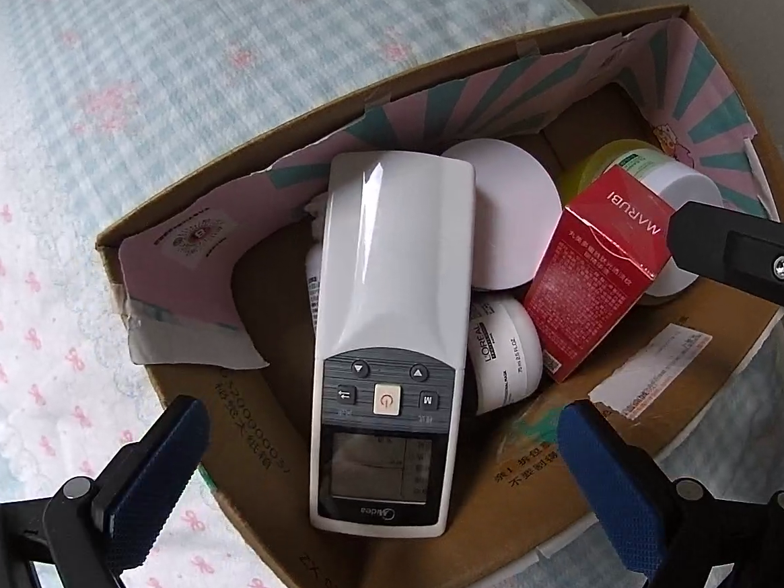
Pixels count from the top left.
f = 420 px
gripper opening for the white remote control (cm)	5.5
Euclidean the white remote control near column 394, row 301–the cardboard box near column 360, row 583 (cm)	11.9
